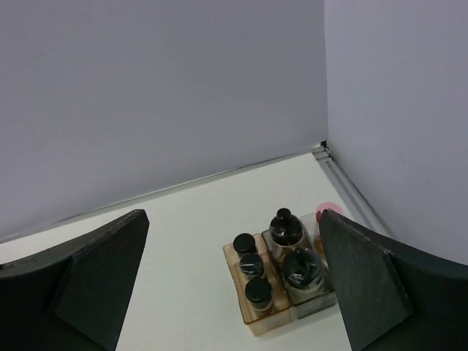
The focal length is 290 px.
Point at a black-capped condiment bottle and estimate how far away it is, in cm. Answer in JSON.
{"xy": [259, 296], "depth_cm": 43.7}
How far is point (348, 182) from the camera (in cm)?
72.8
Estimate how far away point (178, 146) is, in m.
0.775
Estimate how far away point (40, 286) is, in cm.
7.1
